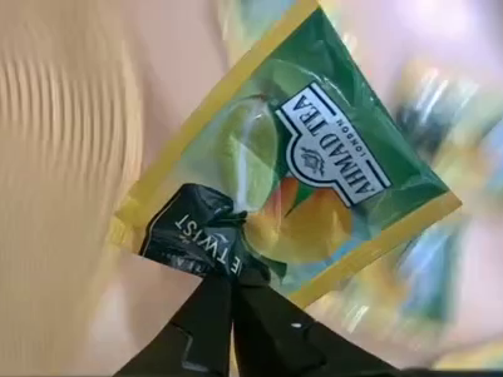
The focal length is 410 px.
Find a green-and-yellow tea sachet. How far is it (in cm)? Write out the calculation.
Pixel: (289, 188)
Edges: (157, 260), (380, 102)
Apparent size = √((380 - 157)² + (260 - 102)²) = 273 px
Actual size ≈ 6.9 cm
Depth = focal length × actual size / apparent size = 410 × 6.9 / 273 = 10.4 cm
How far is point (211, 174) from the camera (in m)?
0.11
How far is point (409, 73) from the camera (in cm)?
21.9
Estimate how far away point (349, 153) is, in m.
0.10
